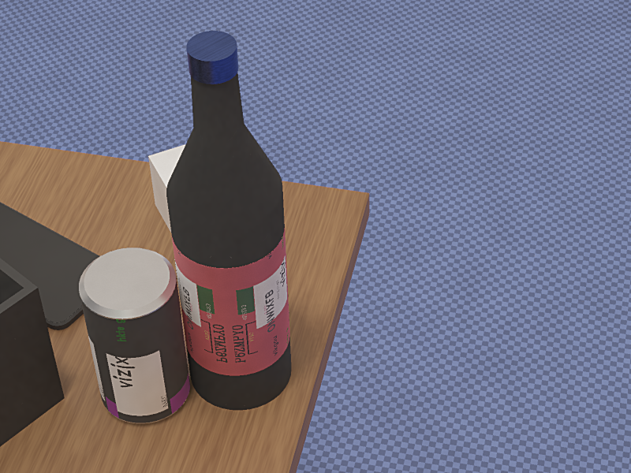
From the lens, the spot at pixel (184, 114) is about 240 centimeters away.
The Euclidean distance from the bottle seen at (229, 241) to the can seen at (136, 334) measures 10 centimeters.
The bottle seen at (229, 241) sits 86 centimeters from the camera.
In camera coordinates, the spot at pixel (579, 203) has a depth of 222 centimeters.
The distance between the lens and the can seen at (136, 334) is 90 centimeters.
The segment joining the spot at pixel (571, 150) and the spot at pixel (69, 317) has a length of 144 centimeters.
